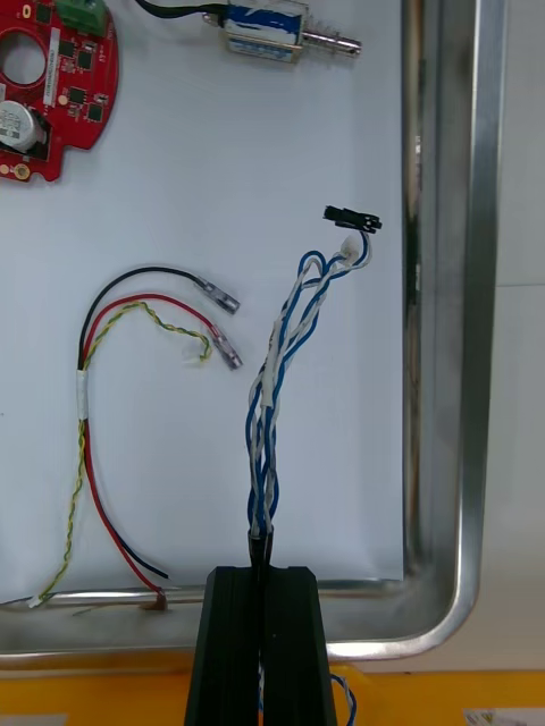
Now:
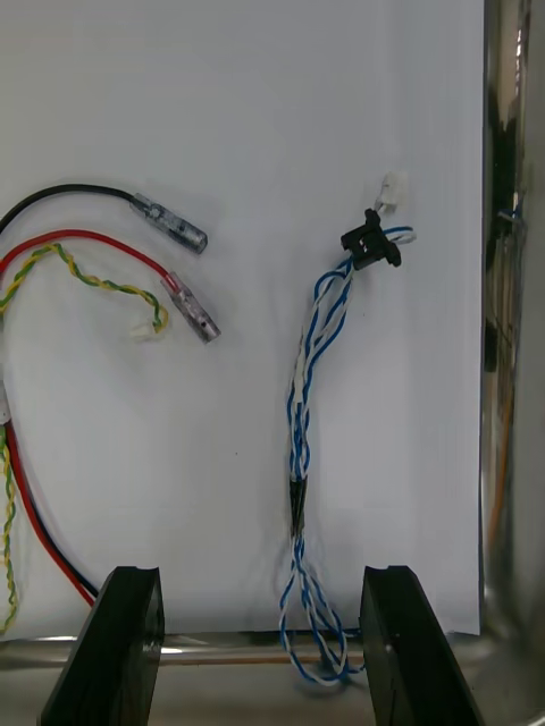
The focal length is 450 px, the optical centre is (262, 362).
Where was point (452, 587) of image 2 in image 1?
[384, 542]
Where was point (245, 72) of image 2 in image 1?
[270, 214]
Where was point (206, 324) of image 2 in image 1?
[234, 358]
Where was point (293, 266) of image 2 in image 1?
[291, 325]
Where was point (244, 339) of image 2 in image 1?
[257, 369]
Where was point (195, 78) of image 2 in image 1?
[241, 215]
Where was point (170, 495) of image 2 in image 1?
[197, 475]
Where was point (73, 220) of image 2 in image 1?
[154, 288]
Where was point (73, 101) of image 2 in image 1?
[165, 220]
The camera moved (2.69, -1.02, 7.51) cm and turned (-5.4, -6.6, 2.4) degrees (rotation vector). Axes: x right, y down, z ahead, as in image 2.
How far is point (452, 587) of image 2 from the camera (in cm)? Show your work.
In image 1: (384, 542)
Lens distortion: small
With the camera's turn undone = (384, 542) rotated by (5.4, 6.6, -2.4) degrees = (443, 494)
Shift in y = 494 - 587 = -93 px
Pixels from centre = 494 - 362 = 132 px
Depth = (focal length × move down - pixels from centre × move ahead) / shift = (450 × (-1.02) - 132 × 7.51) / (-93) = (-459 - 991.32) / (-93) = -1450.32 / (-93) = 15.6 cm
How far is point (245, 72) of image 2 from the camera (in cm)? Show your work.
In image 1: (270, 214)
Lens distortion: small
With the camera's turn undone = (270, 214) rotated by (5.4, 6.6, -2.4) degrees = (316, 163)
Shift in y = 163 - 72 = 91 px
Pixels from centre = 163 - 362 = -199 px
Depth = (focal length × move down - pixels from centre × move ahead) / shift = (450 × (-1.02) - (-199) × 7.51) / 91 = (-459 - (-1494.49)) / 91 = 1035.49 / 91 = 11.4 cm
